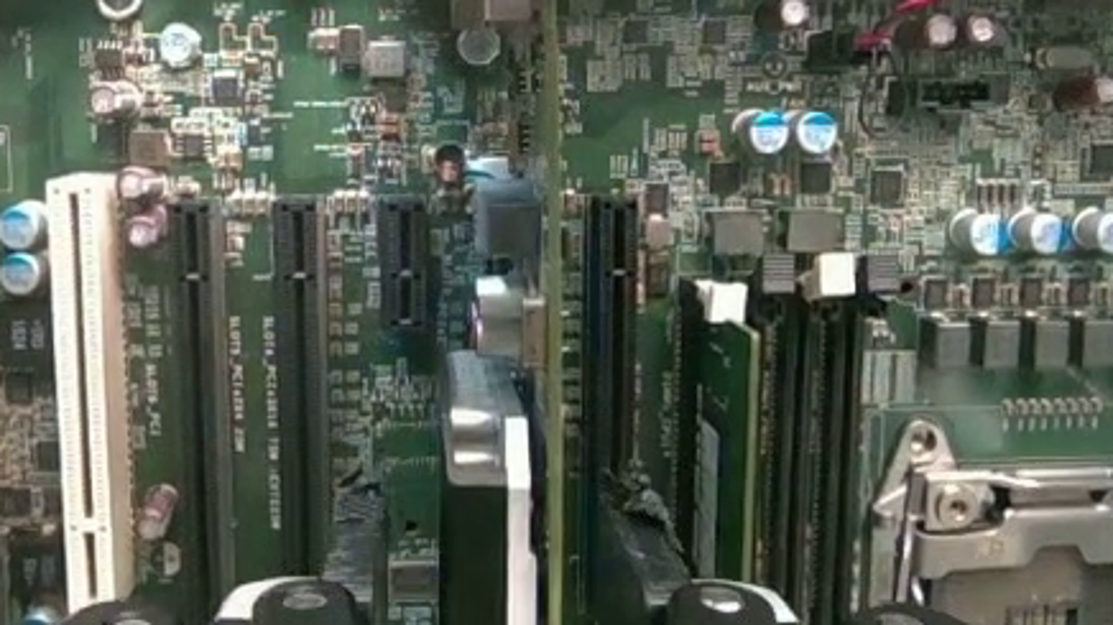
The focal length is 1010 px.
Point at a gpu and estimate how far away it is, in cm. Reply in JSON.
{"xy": [491, 580], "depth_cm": 13.4}
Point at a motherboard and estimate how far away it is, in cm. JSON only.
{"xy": [271, 70], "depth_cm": 19.8}
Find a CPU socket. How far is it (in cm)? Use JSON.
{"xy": [1047, 539], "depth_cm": 20.8}
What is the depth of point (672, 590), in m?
0.114
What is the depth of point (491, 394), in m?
0.150
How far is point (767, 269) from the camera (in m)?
0.186
